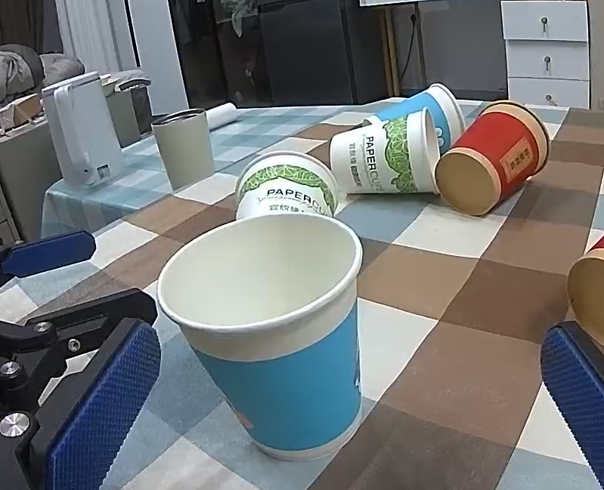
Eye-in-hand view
Determine whether the spot at (445,465) is positioned at a distance of less than 8 cm from the camera.
[a] Yes
[b] No
b
Which is nearer in depth, the spot at (193,50) or the spot at (472,131)?
[a] the spot at (193,50)
[b] the spot at (472,131)
b
whats closer to the camera the spot at (530,312) or the spot at (154,5)
[a] the spot at (530,312)
[b] the spot at (154,5)
a
Is the spot at (514,233) nearer than 50 cm to the camera or not?
[a] No
[b] Yes
b
